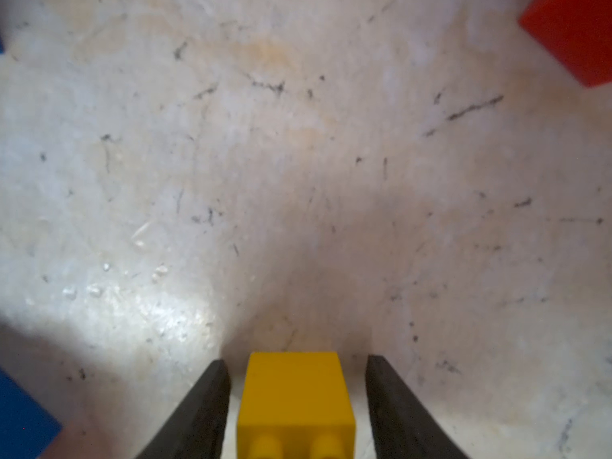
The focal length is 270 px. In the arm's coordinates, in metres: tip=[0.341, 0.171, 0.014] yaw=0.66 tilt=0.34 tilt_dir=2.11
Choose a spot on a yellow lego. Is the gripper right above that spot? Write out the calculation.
Yellow lego: pixel (296, 428)
Spot straight below the gripper: (296, 381)
Error right in the image ~ -0.002 m
Error up in the image ~ 0.008 m (measured parallel to the ground, though from here the point appears below the landing spot)
Image right, in the arm's axes = (cos(yaw), sin(yaw)) = (cos(0.66), sin(0.66)) = (0.790, 0.613)
Image up, in the arm's axes = (-sin(yaw), cos(yaw)) = (-0.613, 0.790)
Move = error right * image right + error up * image up = -0.002 * (0.790, 0.613) + 0.008 * (-0.613, 0.790) = (-0.006, 0.005) m
Goal = tip + move = (0.341, 0.171) + (-0.006, 0.005) = (0.335, 0.176) m
Length of the move = sqrt((-0.006)**2 + 0.005**2) = 0.008 m
Lined up (within 0.02 m)? 0.008 < 0.02, so yes
